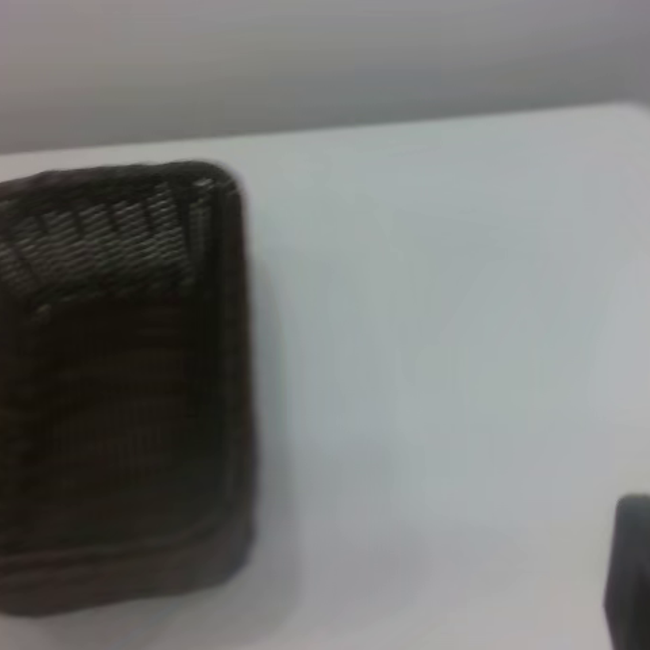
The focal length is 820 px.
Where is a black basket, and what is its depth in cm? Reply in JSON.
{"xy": [85, 393], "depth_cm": 51.8}
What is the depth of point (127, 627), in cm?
43.1
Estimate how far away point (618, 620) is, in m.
0.122
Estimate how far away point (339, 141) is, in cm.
68.0
